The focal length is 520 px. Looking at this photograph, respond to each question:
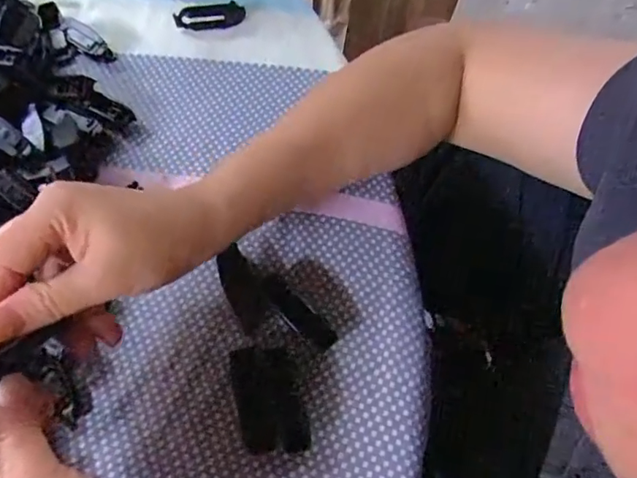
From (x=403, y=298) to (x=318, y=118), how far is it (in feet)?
0.391

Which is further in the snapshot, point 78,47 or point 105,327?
point 78,47

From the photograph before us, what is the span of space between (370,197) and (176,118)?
6.17 inches

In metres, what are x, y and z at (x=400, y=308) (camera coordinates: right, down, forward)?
(0.049, 0.041, 0.308)

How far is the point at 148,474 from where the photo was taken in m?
0.276

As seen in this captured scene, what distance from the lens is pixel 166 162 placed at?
366 millimetres

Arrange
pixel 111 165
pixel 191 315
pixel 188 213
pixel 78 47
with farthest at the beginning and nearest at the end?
pixel 78 47 → pixel 111 165 → pixel 191 315 → pixel 188 213

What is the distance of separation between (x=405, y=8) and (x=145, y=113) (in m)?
0.844

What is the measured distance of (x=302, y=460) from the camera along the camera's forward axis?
274mm

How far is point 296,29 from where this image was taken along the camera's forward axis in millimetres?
422

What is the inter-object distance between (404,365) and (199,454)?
12.2 centimetres

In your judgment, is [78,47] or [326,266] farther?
[78,47]

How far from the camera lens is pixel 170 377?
0.983 ft

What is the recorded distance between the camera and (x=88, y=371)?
0.299 m

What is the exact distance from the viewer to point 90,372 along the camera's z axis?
0.299 m

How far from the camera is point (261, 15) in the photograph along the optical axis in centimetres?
42.4

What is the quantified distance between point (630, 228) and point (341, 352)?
0.585 feet

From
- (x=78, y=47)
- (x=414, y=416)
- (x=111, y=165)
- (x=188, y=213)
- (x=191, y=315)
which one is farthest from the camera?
(x=78, y=47)

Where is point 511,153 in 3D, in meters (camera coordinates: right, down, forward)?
(0.121, -0.053, 0.325)

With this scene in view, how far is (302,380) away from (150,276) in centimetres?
10.6

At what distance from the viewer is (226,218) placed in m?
0.264

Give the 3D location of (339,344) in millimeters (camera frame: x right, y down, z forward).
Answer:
(12, 61, 301)

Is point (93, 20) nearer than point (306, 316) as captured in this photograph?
No
